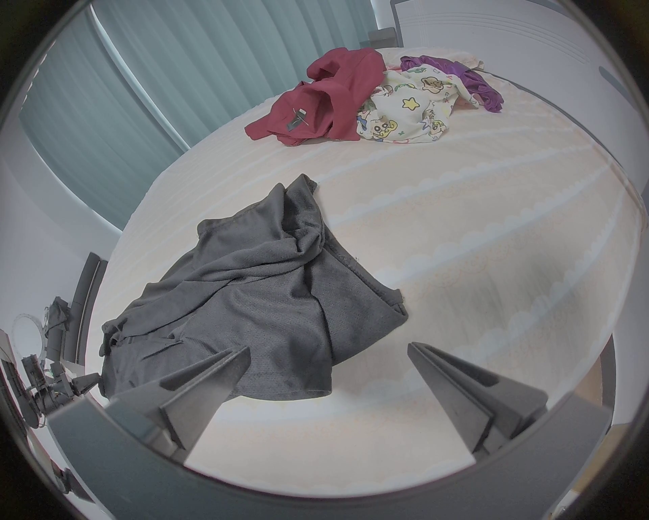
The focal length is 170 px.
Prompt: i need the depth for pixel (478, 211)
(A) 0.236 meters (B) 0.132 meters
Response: B

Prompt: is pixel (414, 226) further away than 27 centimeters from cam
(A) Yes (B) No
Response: B

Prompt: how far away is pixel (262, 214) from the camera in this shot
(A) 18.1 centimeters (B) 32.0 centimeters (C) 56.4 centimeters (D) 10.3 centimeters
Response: A

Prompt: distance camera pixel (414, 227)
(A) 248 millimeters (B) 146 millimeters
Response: B

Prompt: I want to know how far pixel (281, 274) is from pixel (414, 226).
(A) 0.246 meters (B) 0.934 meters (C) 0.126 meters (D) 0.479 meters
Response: C

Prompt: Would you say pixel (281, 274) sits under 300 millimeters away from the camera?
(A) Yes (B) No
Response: A

